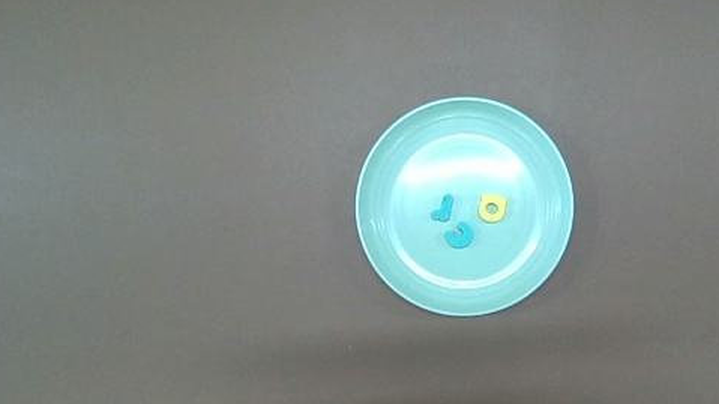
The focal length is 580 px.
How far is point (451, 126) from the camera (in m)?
0.538
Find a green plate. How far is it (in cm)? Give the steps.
Position in the image: (464, 191)
Edges: (464, 98), (464, 316)
Size in the image = 316 - 98 = 218 px
Real size ~ 19.9 cm
Depth = focal length * real size / size in the image = 580 * 19.9 / 218 = 52.9 cm
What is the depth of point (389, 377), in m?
0.571
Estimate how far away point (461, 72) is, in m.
0.541
